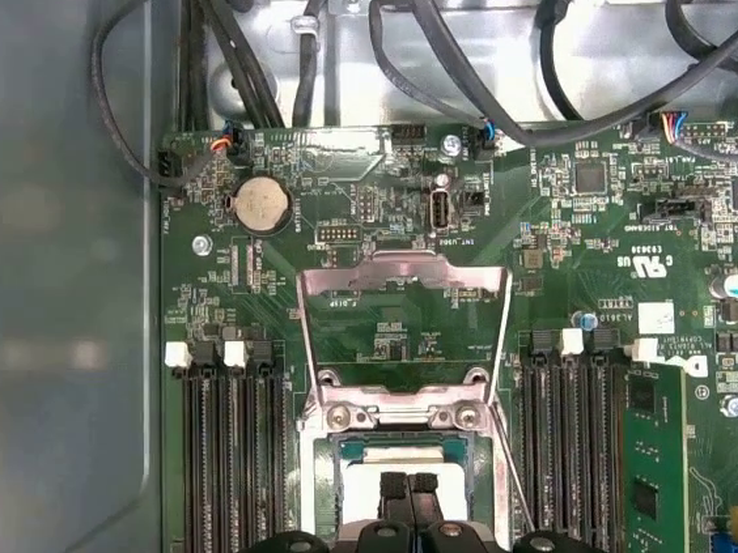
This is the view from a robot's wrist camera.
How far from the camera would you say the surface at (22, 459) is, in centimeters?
roughly 12.5 cm
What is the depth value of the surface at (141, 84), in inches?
roughly 7.5 in
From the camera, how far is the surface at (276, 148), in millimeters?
roughly 199 mm
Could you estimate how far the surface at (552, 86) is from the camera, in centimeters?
roughly 20.0 cm
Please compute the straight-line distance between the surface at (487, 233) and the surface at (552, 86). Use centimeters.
roughly 6.3 cm
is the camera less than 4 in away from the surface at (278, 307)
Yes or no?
no
